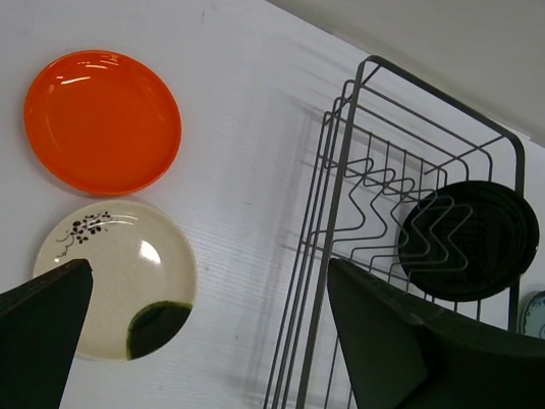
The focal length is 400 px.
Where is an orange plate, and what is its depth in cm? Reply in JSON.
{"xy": [102, 116], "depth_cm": 40.6}
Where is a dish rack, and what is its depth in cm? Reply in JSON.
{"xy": [398, 141], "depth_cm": 55.6}
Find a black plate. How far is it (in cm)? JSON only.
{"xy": [469, 239], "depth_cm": 45.8}
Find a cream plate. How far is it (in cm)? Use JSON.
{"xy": [141, 256], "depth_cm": 39.8}
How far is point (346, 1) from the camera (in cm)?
49.7
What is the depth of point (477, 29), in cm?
49.4
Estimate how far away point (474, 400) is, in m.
0.063
